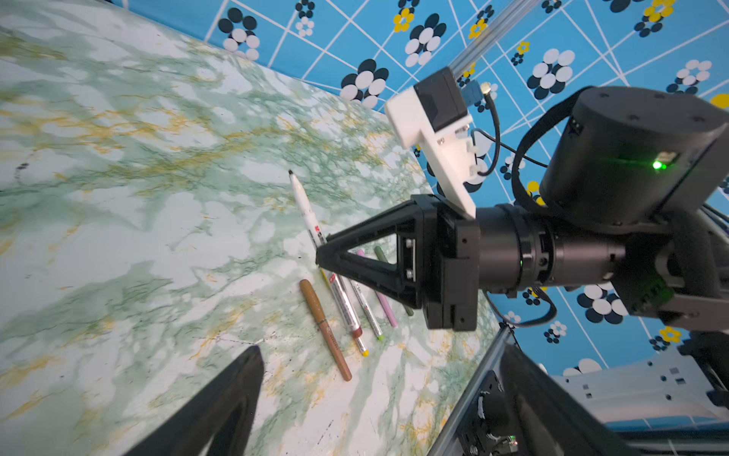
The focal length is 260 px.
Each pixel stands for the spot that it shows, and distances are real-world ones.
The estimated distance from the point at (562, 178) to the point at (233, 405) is 185 mm.
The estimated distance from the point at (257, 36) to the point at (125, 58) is 236 mm.
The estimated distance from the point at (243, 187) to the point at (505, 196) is 684 mm.
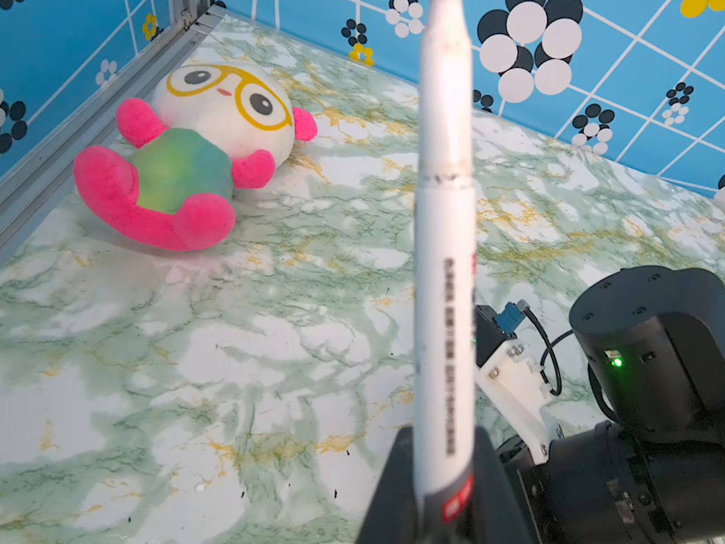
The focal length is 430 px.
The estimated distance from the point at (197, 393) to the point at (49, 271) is 141 mm.
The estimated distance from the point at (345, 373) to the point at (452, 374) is 297 mm.
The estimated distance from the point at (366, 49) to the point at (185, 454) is 518 mm.
